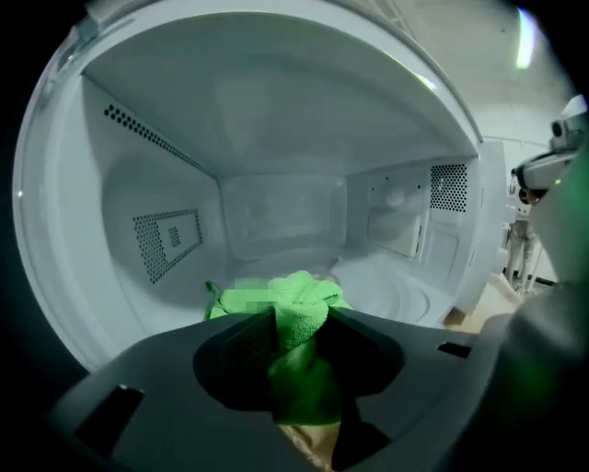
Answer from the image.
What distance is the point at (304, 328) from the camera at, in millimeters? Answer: 76 mm
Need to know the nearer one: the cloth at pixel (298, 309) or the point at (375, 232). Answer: the cloth at pixel (298, 309)
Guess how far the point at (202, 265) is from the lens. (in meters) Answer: 0.177 m
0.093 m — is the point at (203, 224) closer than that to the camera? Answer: nope
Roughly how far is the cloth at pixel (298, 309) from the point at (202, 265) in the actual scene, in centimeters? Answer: 16.8 cm
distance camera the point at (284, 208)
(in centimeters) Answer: 28.9 cm
